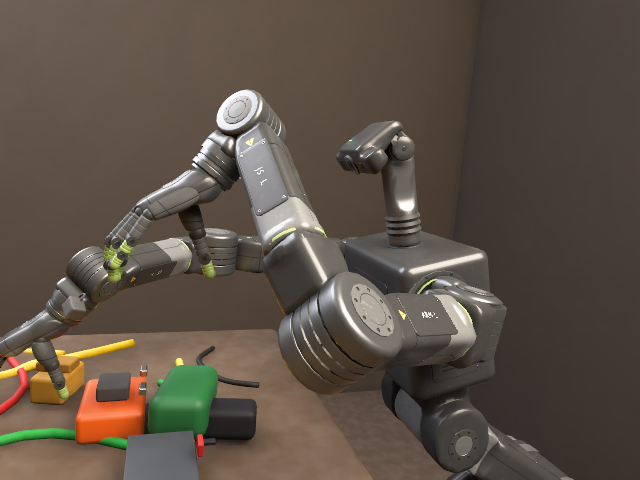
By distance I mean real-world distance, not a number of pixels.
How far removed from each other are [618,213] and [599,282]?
265 mm

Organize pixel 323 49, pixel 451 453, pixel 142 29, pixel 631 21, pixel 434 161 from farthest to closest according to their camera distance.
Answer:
pixel 434 161 → pixel 323 49 → pixel 142 29 → pixel 631 21 → pixel 451 453

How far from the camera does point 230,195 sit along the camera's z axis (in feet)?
7.800

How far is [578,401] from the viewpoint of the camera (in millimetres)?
1941

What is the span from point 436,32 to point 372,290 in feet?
7.866

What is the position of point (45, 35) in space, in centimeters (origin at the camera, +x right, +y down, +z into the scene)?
(-112.1, -83.5, 204.1)

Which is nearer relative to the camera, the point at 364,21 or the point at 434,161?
the point at 364,21

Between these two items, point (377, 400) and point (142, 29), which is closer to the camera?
point (142, 29)

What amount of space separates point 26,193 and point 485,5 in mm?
2364

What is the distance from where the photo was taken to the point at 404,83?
2.548 meters

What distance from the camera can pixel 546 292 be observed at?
83.23 inches

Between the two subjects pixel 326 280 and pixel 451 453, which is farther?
pixel 451 453

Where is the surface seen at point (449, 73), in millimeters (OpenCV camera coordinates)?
(678, -871, 2615)

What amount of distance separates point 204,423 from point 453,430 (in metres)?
0.451

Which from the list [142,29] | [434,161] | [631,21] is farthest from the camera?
[434,161]

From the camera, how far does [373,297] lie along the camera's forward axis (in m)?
0.493

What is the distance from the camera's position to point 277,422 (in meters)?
0.882

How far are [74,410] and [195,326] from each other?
1.579 m

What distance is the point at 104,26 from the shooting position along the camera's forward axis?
2099 millimetres

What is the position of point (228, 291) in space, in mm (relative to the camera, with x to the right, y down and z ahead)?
(-449, 253, 2454)

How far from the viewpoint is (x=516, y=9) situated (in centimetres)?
233.8

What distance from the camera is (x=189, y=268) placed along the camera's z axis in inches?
39.38

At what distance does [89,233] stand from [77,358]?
4.719 ft
